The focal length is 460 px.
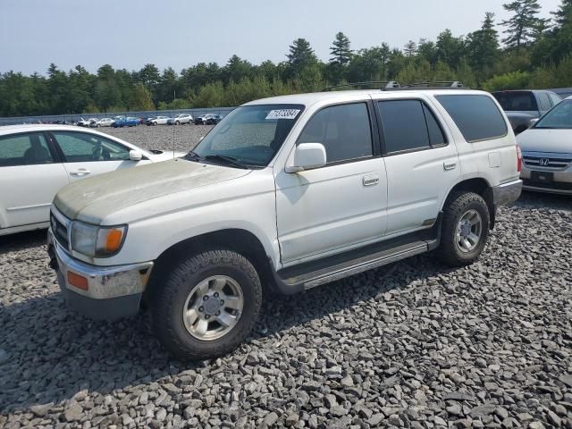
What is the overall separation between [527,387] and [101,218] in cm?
301

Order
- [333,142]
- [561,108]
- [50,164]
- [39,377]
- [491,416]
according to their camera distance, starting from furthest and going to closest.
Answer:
[561,108] → [50,164] → [333,142] → [39,377] → [491,416]

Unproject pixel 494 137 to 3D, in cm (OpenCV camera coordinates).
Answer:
(233, -86, 511)

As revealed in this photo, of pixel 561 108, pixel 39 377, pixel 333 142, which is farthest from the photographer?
pixel 561 108

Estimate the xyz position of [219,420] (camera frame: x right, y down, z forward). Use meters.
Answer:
(-0.41, 1.27, 2.81)

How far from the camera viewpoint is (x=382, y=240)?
14.3ft

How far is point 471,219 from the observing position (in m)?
5.00

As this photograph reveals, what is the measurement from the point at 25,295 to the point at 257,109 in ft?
9.79

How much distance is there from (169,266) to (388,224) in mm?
2077

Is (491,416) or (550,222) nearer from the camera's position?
(491,416)

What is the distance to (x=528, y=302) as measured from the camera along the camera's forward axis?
4.19 meters

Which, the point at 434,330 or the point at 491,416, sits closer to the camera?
the point at 491,416

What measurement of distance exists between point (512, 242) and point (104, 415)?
16.4 ft

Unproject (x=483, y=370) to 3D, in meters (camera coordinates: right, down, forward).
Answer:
(1.39, 1.09, 3.21)

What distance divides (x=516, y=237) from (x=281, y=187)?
389 centimetres

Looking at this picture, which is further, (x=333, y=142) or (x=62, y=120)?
(x=62, y=120)

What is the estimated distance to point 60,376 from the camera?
128 inches

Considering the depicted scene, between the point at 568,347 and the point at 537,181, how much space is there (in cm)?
496

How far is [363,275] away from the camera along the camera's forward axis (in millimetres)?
4875

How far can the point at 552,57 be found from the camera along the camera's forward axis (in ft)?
187

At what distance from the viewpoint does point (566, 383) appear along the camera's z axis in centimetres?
303

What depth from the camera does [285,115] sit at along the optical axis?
396 cm

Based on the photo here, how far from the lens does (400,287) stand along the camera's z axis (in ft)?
15.0
